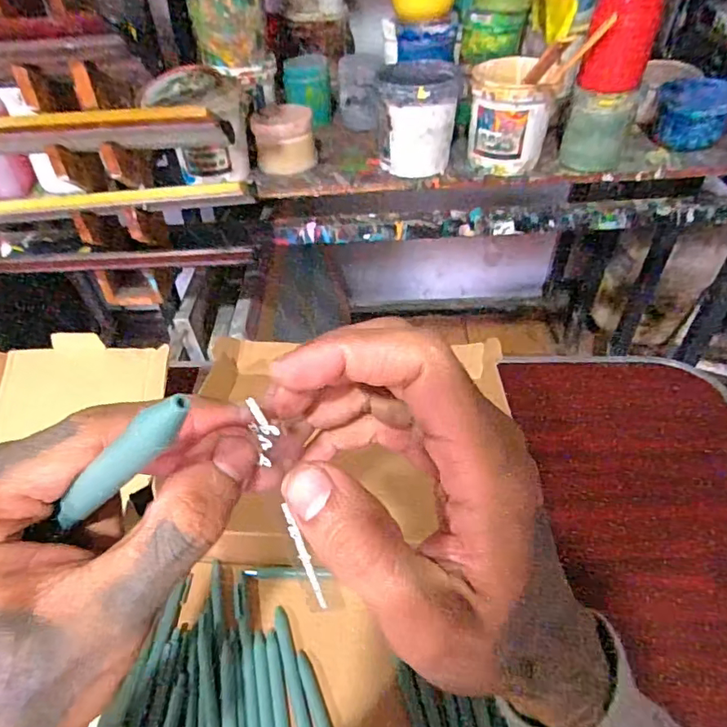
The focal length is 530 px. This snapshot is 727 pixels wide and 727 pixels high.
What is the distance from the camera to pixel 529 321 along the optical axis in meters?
1.487

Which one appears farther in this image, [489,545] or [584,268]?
[584,268]

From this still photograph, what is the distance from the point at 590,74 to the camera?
0.741 m

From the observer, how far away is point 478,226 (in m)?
0.763

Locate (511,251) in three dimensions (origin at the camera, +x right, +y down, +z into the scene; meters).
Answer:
(0.383, -0.288, 1.455)

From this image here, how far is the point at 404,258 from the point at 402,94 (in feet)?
2.414

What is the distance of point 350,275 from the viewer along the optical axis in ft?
4.934

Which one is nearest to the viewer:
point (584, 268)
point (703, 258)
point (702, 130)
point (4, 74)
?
point (4, 74)

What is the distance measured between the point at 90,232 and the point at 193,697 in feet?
1.795

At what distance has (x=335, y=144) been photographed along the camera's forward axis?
917mm

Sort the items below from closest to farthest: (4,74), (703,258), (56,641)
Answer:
(56,641) < (4,74) < (703,258)

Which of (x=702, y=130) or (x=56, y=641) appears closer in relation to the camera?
(x=56, y=641)

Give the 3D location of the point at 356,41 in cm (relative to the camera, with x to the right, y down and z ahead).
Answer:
(-1.8, -66.2, 116.0)

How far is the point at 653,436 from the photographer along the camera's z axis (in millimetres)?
606

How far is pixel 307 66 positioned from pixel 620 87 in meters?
0.462

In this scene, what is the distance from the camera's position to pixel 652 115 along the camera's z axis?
0.847 m

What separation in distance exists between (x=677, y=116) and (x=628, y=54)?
0.543 ft

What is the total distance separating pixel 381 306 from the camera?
154.1 centimetres

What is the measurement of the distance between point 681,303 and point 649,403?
2.264ft

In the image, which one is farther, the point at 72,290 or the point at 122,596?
the point at 72,290

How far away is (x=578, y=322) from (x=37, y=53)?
4.034 ft

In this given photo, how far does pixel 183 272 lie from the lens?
0.822 metres

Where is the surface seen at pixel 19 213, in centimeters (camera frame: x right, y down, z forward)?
(-41.0, -17.8, 62.3)
